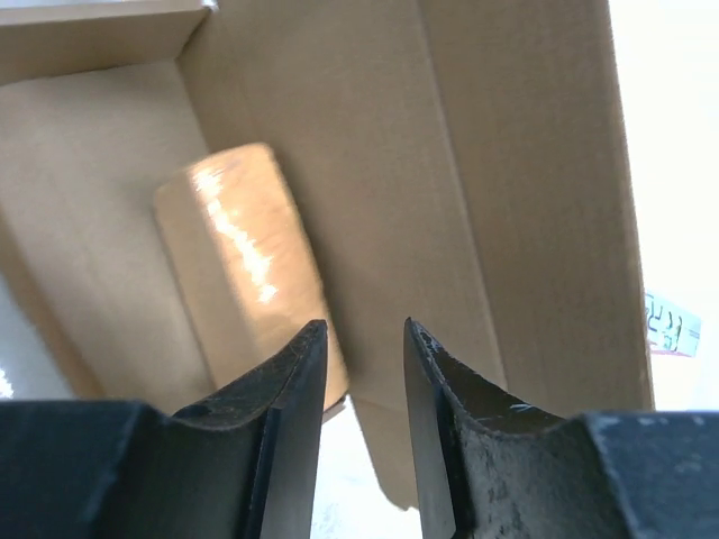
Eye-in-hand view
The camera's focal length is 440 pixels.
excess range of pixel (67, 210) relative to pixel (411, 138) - 2.4 in
